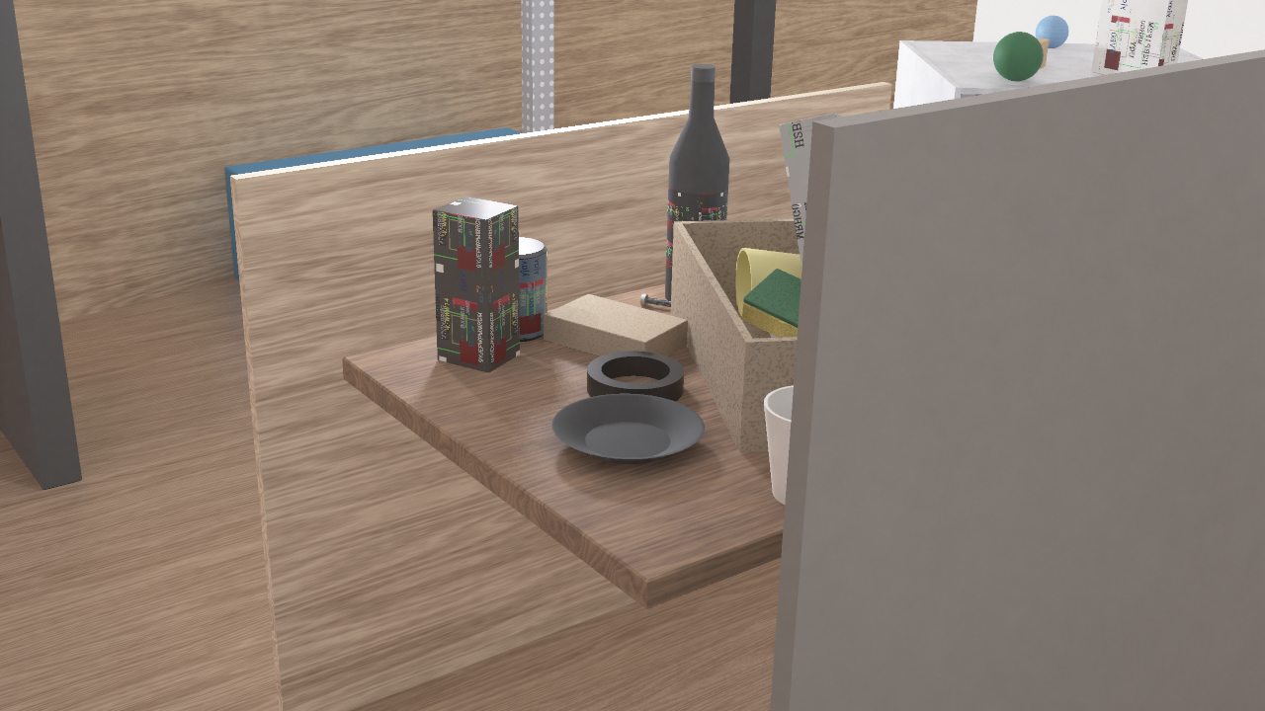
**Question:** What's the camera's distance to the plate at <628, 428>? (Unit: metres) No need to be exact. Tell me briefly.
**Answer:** It's about 1.4m away.

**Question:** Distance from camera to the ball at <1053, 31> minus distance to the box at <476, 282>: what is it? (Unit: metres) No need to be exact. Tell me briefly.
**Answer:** About 0.3m further away.

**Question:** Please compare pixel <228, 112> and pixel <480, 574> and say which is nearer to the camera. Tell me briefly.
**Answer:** Pixel <480, 574> is closer.

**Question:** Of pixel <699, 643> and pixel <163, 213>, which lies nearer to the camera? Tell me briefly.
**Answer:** Pixel <699, 643>, it seems.

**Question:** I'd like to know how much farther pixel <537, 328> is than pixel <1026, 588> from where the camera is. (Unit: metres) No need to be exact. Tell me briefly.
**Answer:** About 0.5m.

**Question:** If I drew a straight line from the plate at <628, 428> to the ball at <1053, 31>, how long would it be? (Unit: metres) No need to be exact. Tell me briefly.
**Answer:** approx 0.8m

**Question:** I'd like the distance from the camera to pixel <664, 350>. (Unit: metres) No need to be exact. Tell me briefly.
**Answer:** 1.6m from the camera.

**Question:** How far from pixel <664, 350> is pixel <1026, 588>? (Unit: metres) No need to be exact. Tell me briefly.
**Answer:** Estimated: 0.6m.

